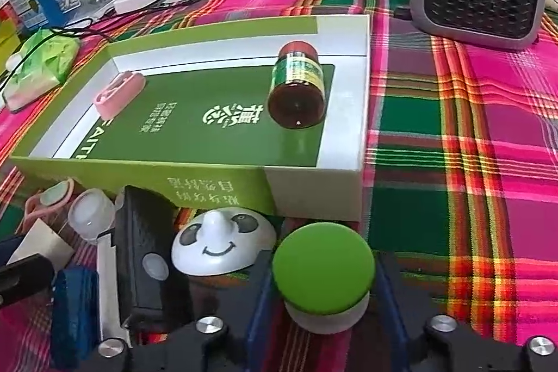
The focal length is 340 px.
Input: Which side of the red-capped brown bottle at pixel (295, 105) would I tap, left or right as seen in the image, to move it closer to the pink clip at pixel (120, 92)?
Output: right
Input: Which side of the image, left or right, is nearer to the pink clip?
Output: left
